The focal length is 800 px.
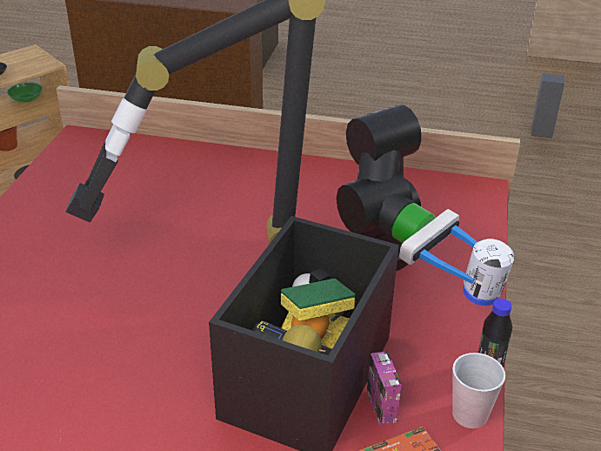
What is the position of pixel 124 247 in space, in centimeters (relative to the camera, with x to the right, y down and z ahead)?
(-37.2, 4.7, 170.2)

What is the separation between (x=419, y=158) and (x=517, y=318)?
3.359 ft

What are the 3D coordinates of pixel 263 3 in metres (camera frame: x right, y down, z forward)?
(-0.059, -0.358, 1.293)

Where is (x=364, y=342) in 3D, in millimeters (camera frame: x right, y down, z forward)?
(104, 190, 1308)

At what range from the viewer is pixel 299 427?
125.5cm

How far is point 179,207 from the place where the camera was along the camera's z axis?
5.980 ft

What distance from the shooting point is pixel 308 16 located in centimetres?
126.9

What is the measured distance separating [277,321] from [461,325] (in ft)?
1.149

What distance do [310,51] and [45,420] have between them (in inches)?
29.52

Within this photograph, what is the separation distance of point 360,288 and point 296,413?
290 mm

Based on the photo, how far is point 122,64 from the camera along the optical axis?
9.315ft

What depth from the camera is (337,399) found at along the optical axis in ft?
4.038

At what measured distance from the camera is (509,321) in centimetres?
135.4

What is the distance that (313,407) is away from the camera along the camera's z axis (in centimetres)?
121.3

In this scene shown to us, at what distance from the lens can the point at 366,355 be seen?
4.418 ft

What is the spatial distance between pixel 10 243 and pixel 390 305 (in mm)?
832

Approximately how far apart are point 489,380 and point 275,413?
14.18 inches

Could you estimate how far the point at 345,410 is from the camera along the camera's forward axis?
1304mm
